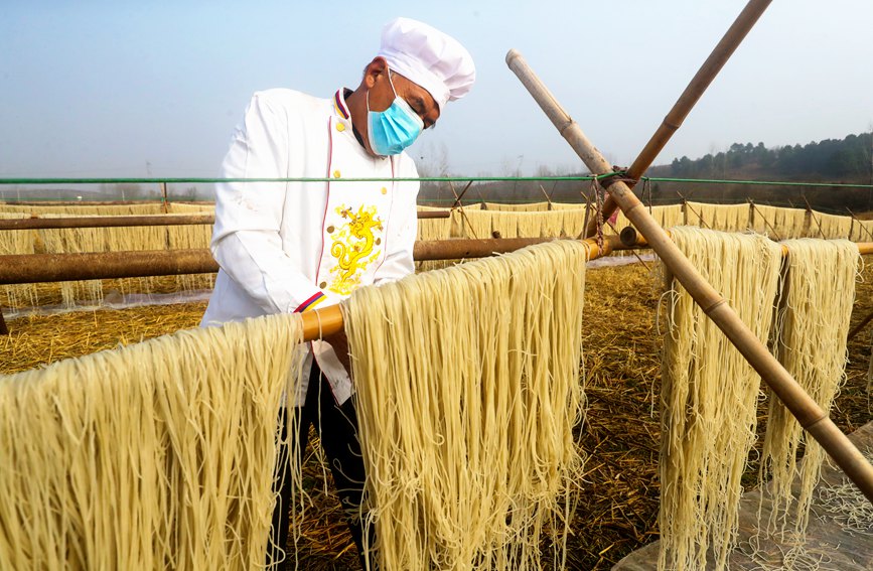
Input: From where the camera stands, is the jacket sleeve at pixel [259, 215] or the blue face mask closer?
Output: The nearer one is the jacket sleeve.
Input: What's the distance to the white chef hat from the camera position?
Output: Close to 148 cm.
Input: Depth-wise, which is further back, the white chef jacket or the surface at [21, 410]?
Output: Looks like the white chef jacket.
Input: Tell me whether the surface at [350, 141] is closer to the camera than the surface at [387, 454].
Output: Nope.
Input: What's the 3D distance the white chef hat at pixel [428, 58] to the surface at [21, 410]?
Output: Looks like 115 cm.
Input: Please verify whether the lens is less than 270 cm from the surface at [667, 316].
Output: Yep.
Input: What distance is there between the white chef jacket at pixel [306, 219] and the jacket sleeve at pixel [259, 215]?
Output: About 14 cm, straight-line.
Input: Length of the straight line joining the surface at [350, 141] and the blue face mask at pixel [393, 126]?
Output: Roughly 12 cm.
